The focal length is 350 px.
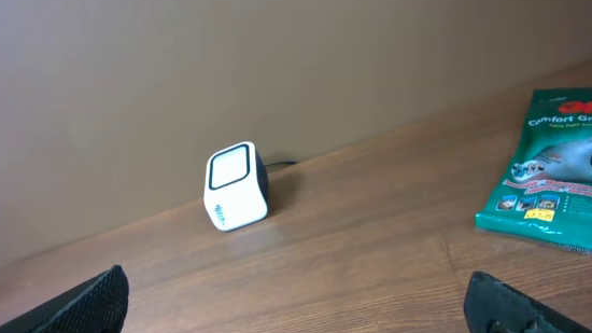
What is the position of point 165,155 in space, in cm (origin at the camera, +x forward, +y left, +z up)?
(65.9, 24.7, 2.0)

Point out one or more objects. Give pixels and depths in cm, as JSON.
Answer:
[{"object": "scanner", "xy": [235, 186], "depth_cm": 51.7}, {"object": "glove packet", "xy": [574, 171], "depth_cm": 33.8}]

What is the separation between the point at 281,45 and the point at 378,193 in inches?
11.12

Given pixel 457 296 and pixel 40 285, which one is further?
pixel 40 285

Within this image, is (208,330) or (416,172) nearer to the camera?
(208,330)

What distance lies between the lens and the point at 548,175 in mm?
346

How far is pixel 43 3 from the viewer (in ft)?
1.77

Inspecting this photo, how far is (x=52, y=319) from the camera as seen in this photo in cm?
6.7

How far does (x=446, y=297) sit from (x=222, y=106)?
0.46 meters

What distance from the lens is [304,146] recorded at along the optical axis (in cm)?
64.0

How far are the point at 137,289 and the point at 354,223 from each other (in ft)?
1.06

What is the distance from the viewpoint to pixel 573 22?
0.53 m

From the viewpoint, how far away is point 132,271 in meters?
0.55

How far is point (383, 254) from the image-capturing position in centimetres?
36.6

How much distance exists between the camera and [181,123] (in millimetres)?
629

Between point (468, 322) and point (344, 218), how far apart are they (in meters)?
0.35

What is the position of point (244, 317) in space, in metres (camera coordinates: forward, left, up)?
(0.369, 0.054, -0.158)

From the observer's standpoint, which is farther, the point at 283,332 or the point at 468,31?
the point at 468,31
